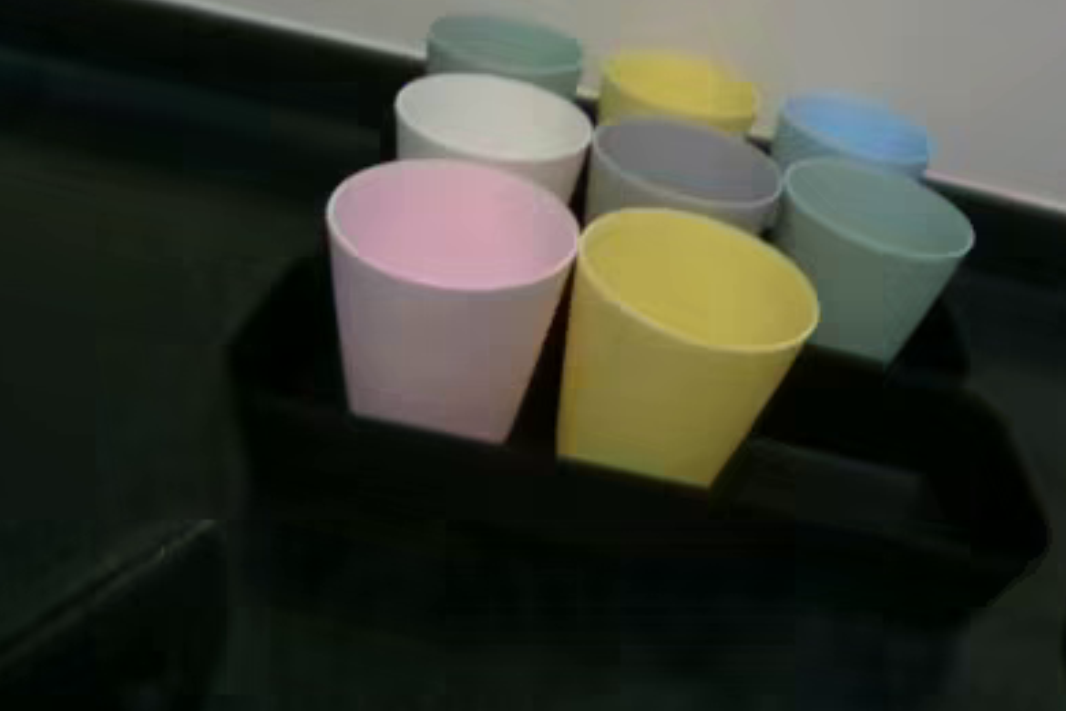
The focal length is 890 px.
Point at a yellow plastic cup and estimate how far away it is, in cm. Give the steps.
Position in the image: (695, 351)
Edges: (568, 328), (789, 365)
Apparent size = sqrt((789 - 568)**2 + (365 - 328)**2) = 224 px
Physical size ~ 7.0 cm
Distance from the camera = focal length * physical size / apparent size = 890 * 7.0 / 224 = 27.8 cm
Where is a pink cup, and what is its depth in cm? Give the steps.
Position in the image: (452, 233)
Edges: (412, 425), (464, 163)
Apparent size = sqrt((464 - 412)**2 + (425 - 163)**2) = 267 px
Physical size ~ 9.2 cm
Distance from the camera = focal length * physical size / apparent size = 890 * 9.2 / 267 = 30.7 cm
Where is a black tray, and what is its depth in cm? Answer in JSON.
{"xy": [835, 474], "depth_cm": 35.3}
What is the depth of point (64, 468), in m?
0.279
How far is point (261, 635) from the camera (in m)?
0.246
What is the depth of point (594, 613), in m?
0.277
